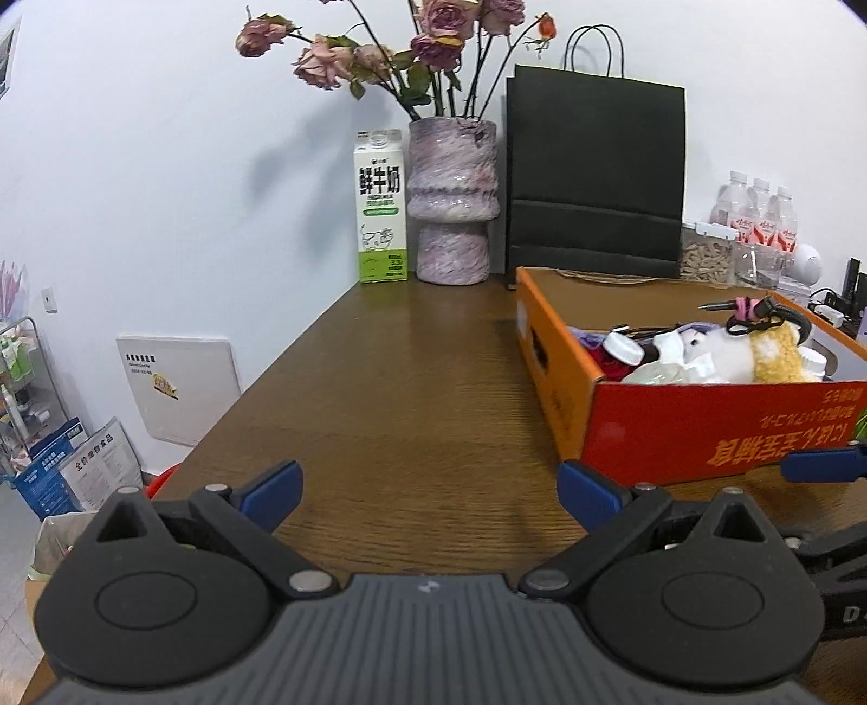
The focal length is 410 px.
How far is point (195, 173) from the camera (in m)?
0.655
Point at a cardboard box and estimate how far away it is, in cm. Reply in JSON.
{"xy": [630, 431], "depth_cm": 18.1}
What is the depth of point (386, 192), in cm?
54.3
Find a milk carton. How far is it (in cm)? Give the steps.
Pixel: (380, 177)
Endpoints: (356, 206), (405, 204)
Span in pixels = sqrt((405 - 356)**2 + (206 - 204)**2) = 49 px
Physical span ~ 7.0 cm
Distance = focal length * physical span / span in pixels = 410 * 7.0 / 49 = 58.6 cm
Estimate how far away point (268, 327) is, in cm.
78.3
